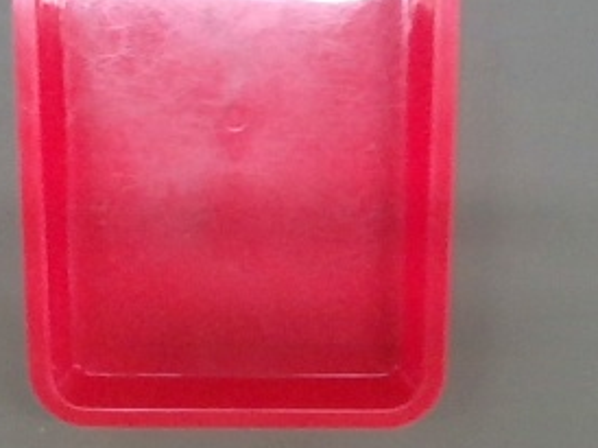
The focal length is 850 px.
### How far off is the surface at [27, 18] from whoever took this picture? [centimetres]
48.7 cm

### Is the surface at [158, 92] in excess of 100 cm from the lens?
No

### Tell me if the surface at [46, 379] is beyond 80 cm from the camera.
No

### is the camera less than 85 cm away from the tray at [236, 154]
Yes

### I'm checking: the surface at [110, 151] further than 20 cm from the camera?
Yes

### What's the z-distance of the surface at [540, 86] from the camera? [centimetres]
54.3 cm

